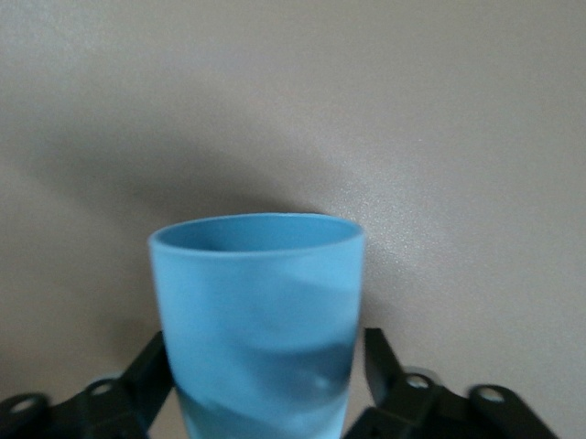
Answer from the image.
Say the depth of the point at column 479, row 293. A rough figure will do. 18cm
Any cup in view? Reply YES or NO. YES
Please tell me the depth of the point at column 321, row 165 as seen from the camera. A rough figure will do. 17cm
